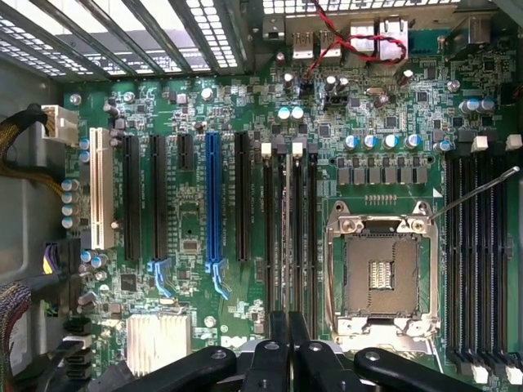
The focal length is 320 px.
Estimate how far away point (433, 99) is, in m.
0.22
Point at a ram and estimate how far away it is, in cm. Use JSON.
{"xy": [287, 238], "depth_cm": 22.1}
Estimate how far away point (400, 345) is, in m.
0.21
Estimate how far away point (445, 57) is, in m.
0.22
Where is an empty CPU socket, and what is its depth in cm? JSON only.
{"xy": [382, 274], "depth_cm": 22.3}
